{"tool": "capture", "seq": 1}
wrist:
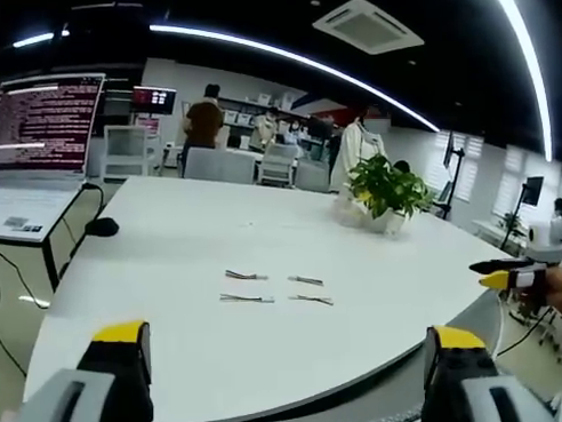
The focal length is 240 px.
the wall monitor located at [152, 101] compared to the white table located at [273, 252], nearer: the white table
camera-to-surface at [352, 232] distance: 3.1 ft
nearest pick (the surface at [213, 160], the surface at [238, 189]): the surface at [238, 189]
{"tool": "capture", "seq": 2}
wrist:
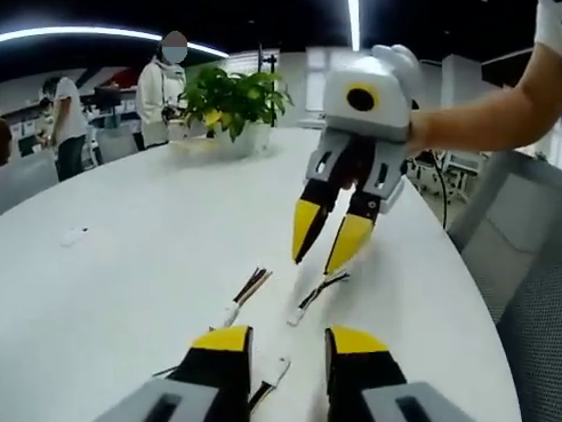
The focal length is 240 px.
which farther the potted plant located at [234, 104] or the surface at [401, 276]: the potted plant located at [234, 104]
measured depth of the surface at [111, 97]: 9.9 ft
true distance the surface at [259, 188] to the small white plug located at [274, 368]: 1.3 ft
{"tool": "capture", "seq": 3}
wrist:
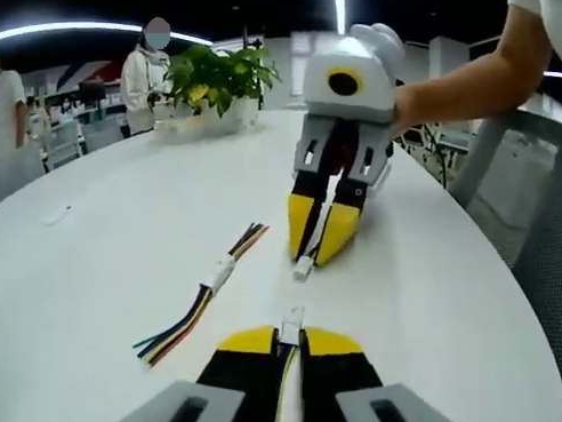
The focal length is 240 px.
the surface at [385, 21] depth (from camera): 11.3 ft
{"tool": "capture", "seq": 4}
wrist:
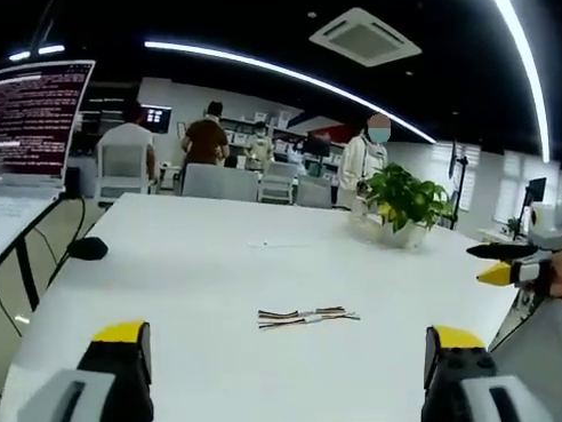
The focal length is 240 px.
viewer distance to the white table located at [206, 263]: 1.7 ft
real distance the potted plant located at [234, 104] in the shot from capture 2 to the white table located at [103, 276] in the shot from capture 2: 2.0 ft
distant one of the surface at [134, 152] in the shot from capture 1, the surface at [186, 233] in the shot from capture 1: the surface at [134, 152] in the shot from capture 1
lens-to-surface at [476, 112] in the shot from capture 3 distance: 0.7 ft
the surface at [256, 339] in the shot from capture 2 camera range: 0.6 ft
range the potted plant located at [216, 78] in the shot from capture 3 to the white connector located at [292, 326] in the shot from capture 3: 2.3 ft
